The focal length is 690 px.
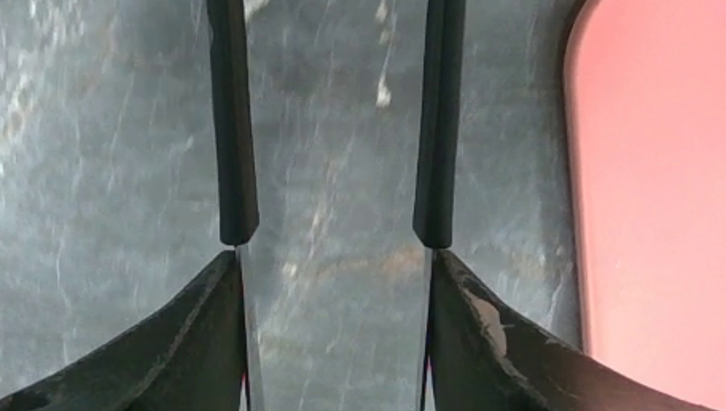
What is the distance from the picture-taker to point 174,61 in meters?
0.190

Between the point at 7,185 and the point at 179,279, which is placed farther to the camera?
the point at 179,279

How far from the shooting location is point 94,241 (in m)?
0.201

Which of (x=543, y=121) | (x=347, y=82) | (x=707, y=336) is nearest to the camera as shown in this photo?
(x=347, y=82)

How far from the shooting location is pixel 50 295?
0.203 m

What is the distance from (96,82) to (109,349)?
0.113 metres

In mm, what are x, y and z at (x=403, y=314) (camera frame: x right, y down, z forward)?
(14, 37, 238)

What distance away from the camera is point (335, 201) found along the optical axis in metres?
0.217

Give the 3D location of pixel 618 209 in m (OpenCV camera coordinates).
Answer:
(0.089, 0.001, 0.242)

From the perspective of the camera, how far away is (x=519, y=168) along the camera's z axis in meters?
0.231

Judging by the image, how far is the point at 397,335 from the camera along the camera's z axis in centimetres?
24.0

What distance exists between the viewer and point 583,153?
0.729 ft

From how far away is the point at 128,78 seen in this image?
0.188 meters

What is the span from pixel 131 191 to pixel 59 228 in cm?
2.3

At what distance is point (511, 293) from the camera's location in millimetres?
247

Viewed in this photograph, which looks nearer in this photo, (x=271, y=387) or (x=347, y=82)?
(x=347, y=82)

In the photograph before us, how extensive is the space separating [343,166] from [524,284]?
0.082m

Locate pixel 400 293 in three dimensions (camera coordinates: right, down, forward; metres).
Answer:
(0.012, 0.030, 0.235)

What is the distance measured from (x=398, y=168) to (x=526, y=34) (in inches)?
2.28

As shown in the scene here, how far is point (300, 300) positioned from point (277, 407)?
4.0cm

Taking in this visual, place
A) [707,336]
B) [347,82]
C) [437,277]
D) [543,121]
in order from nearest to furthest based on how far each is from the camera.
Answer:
[437,277] → [347,82] → [543,121] → [707,336]

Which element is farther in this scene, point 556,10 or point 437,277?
point 556,10

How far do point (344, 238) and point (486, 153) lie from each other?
0.054 meters
